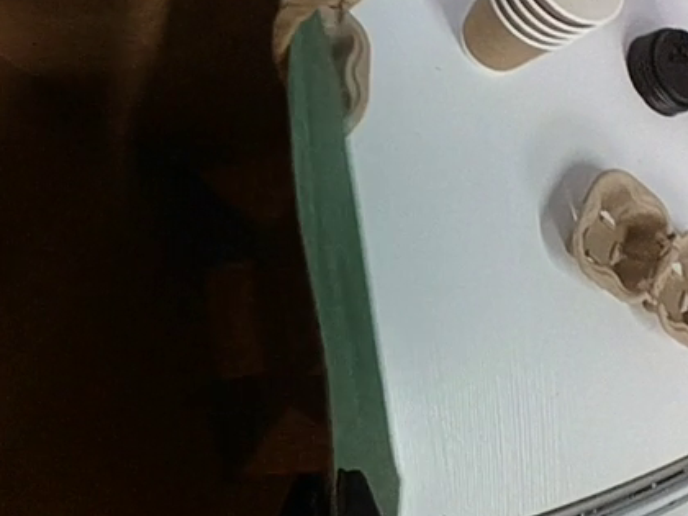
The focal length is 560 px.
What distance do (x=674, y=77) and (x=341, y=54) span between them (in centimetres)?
34.9

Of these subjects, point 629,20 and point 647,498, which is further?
point 629,20

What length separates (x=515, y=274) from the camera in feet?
1.509

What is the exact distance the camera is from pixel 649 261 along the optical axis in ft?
1.482

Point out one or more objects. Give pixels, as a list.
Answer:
- bag wall (315, 202)

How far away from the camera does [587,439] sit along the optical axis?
46.5 cm

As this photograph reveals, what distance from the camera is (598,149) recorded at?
1.600 ft

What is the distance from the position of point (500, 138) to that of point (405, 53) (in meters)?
0.111

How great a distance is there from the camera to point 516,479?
0.449 metres

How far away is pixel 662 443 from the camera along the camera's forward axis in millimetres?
484

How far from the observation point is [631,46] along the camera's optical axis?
507mm

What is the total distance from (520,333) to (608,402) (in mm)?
122

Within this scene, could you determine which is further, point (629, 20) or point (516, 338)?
point (629, 20)

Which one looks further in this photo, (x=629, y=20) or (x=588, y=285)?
(x=629, y=20)

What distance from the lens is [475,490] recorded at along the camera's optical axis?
0.441m

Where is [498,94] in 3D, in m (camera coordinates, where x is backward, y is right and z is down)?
(-0.470, 0.139, -0.145)

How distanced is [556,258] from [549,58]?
19.1 centimetres

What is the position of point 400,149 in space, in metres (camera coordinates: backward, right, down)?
(-0.447, 0.046, -0.088)
